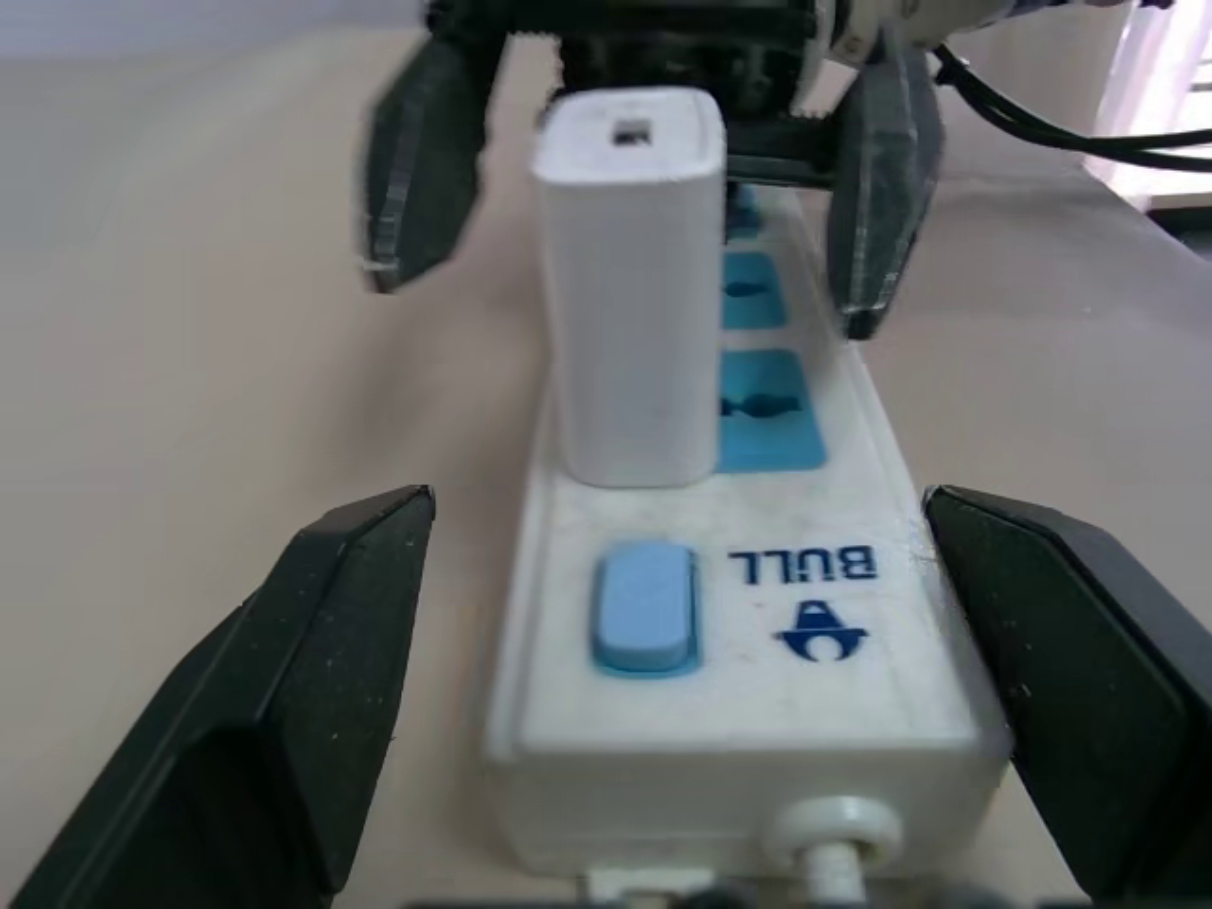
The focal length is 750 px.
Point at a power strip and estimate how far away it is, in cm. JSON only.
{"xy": [788, 699], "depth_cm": 8.5}
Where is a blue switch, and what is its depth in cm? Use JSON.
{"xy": [646, 623], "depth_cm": 9.0}
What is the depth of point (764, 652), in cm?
9.0
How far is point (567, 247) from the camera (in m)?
0.091
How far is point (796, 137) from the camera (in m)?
0.142
